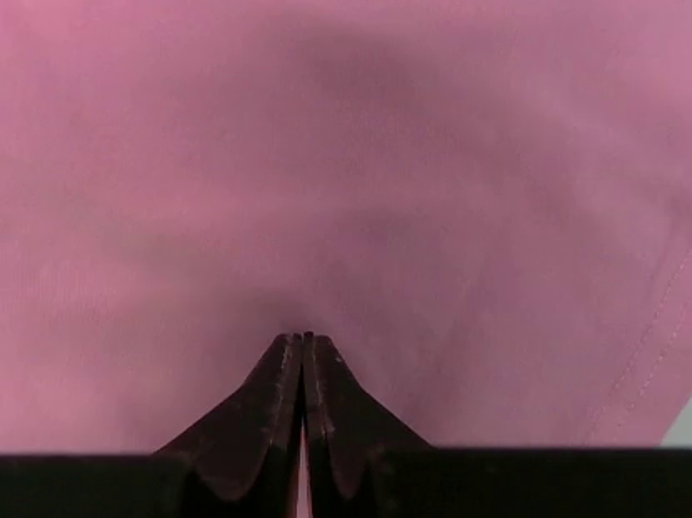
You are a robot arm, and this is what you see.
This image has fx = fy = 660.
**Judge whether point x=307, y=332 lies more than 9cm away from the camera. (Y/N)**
Y

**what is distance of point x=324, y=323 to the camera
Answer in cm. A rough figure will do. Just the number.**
15

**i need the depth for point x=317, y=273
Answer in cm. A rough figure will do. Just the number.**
15

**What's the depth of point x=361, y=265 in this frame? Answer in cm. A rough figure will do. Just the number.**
15

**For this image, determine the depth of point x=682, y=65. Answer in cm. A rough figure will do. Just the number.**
15

